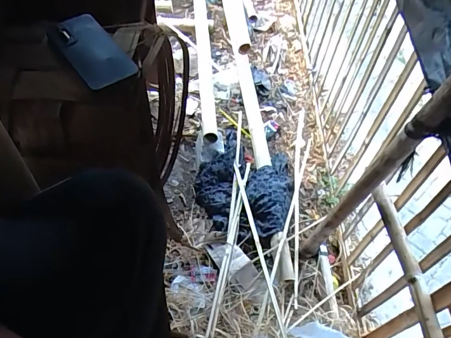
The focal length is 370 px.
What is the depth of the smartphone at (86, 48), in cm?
52.3
